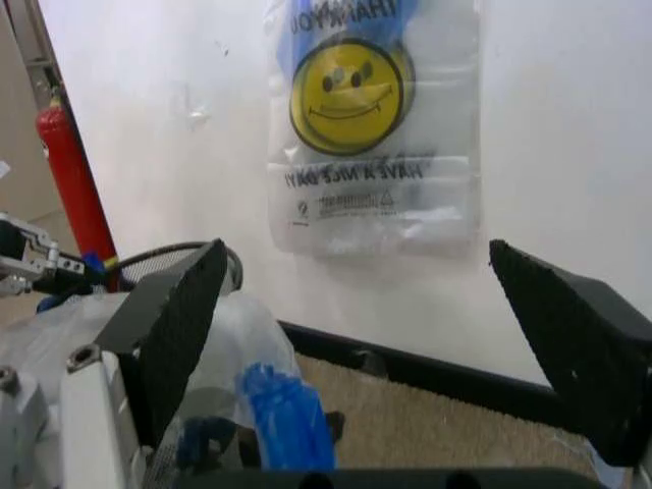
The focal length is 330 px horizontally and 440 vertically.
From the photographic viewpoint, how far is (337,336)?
0.642 metres

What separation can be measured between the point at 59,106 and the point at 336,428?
3.041 ft

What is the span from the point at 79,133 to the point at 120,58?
26.3cm

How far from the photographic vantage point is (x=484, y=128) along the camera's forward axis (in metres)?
0.415

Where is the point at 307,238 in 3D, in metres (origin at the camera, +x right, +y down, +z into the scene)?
(-0.028, -0.011, 0.521)

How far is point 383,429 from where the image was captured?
528 millimetres

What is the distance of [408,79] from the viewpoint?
0.422 metres

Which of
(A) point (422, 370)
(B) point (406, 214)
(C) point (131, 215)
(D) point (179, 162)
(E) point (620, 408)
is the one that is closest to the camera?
(E) point (620, 408)

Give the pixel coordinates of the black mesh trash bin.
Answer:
(173, 257)

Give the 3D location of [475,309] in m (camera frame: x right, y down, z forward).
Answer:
(0.229, 0.070, 0.501)

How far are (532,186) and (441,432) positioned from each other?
0.299 m

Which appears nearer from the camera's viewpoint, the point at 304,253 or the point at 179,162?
the point at 304,253

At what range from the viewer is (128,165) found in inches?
30.59

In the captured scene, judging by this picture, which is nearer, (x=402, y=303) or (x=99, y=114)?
(x=402, y=303)

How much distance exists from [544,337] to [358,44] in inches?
15.45

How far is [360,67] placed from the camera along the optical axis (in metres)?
0.432

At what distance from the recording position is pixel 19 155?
5.603ft

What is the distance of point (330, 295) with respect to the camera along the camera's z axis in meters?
0.620

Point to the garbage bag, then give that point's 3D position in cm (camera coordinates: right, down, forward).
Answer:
[373, 122], at (6.6, -12.8, 44.9)
